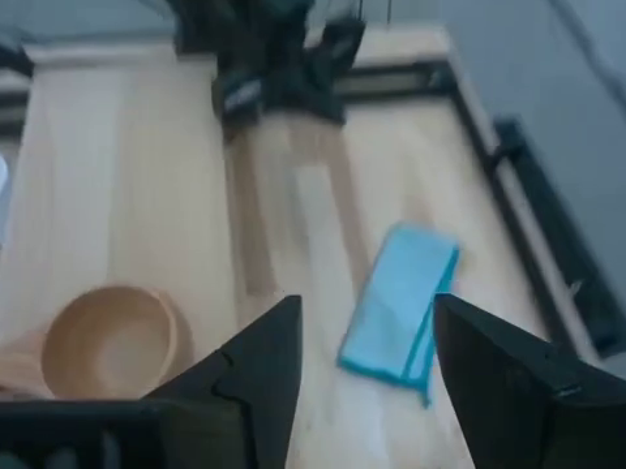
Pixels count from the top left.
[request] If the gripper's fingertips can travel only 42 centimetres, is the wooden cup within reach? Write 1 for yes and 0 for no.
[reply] 1
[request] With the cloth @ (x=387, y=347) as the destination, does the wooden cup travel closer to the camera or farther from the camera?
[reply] farther
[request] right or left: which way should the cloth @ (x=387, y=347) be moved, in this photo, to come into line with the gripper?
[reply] left
